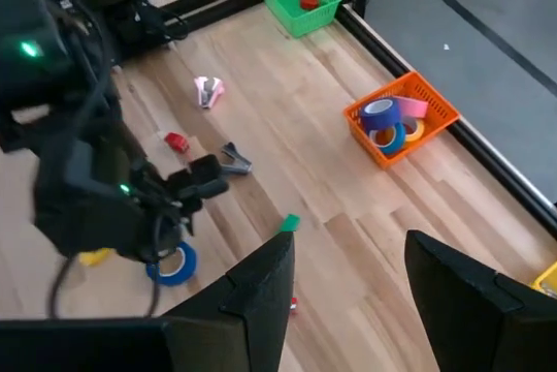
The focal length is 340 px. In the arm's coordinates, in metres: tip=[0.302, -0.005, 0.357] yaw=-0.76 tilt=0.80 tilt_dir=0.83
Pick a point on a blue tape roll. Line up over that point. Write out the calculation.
Blue tape roll: pixel (380, 114)
Going straight down, the gripper lands at: (338, 320)
Error right in the image ≈ 0.065 m
Error up in the image ≈ 0.278 m
Image right, in the arm's axes = (cos(yaw), sin(yaw)) = (cos(-0.76), sin(-0.76)) = (0.725, -0.689)
Image up, in the arm's axes = (-sin(yaw), cos(yaw)) = (0.689, 0.725)
Move = error right × image right + error up × image up = 0.065 × (0.725, -0.689) + 0.278 × (0.689, 0.725) = (0.239, 0.157) m
Goal = tip + move = (0.302, -0.005) + (0.239, 0.157) = (0.541, 0.152) m
Length of the move = √(0.239² + 0.157²) = 0.286 m
Lined up before the move (within 0.02 m)? 0.286 ≥ 0.02, so no
